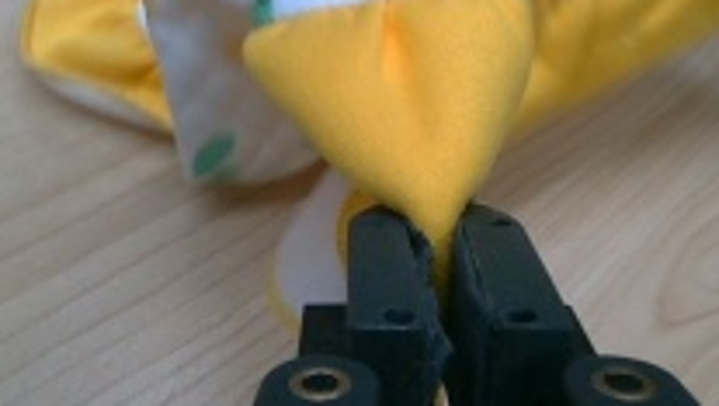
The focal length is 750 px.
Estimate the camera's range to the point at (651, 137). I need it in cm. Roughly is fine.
24
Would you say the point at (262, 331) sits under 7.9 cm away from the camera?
No.
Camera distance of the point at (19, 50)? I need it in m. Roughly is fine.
0.22
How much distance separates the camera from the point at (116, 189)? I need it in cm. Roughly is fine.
20
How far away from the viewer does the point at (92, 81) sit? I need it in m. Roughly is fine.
0.21
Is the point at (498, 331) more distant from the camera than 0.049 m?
Yes.
